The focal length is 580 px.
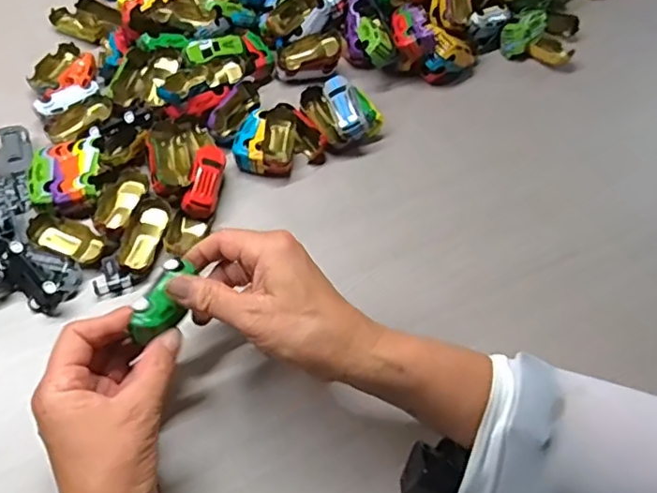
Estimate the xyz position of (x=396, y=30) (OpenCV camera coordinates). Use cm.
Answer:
(6.9, -22.0, 58.8)

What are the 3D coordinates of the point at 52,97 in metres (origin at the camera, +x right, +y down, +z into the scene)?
(-0.255, -0.137, 0.499)

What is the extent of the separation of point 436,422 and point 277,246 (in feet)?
0.46

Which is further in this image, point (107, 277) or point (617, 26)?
point (617, 26)

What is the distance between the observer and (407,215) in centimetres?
52.5

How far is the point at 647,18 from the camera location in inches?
27.22

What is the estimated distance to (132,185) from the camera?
483mm

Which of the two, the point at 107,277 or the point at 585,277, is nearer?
the point at 107,277

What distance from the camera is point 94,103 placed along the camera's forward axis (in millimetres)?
516

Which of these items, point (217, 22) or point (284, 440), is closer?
point (284, 440)

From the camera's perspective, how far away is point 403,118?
58.3cm

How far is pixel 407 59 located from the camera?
0.60 meters

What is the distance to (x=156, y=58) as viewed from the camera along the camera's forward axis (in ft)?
1.78

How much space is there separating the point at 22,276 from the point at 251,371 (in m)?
0.18

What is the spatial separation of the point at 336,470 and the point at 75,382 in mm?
187

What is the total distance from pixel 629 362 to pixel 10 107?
0.58 m

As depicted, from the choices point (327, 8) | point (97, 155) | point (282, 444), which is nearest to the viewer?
point (282, 444)

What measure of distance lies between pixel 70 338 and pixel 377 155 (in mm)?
334

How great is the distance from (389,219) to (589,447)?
234mm

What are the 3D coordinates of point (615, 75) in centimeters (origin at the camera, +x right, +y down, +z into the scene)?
(30.4, -18.5, 65.4)

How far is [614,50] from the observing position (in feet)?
2.17

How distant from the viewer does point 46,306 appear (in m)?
0.41

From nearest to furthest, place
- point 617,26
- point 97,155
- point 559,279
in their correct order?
point 97,155, point 559,279, point 617,26
